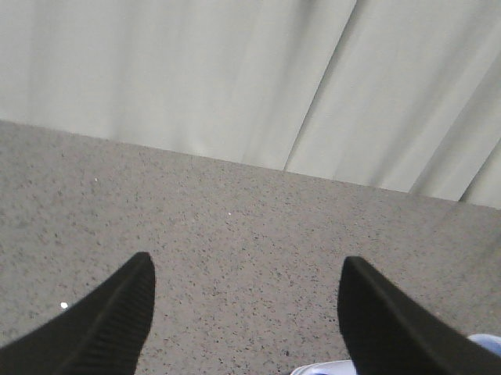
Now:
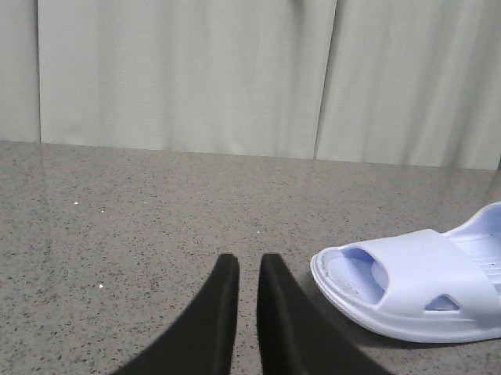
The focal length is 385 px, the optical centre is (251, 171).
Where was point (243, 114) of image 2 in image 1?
[214, 112]
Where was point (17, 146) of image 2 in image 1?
out of view
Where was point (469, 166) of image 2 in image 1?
[434, 195]
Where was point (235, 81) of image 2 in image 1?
[212, 72]
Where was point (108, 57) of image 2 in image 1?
[47, 16]
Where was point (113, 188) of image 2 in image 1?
[35, 211]
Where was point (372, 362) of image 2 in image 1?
on the gripper
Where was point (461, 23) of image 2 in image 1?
[477, 53]
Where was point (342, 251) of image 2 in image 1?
[316, 374]
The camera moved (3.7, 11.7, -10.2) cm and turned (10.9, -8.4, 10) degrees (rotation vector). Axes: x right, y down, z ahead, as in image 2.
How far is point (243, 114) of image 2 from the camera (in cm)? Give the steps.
Same point in image 1: (214, 112)
Lens distortion: small
With the camera's turn undone = (214, 112) rotated by (-10.9, 8.4, -10) degrees = (267, 188)
Shift in y = 188 - 114 = 74 px
Pixels from centre = 188 - 171 = 17 px
Depth = (focal length * move down - pixels from centre * move ahead) / shift = (385 * 11.7 - 17 * (-10.2)) / 74 = (4504.5 - (-173.4)) / 74 = 4677.9 / 74 = 63.2 cm
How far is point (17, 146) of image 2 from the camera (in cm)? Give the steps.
Same point in image 1: out of view, so can't triangulate
Depth ≈ 55.7 cm
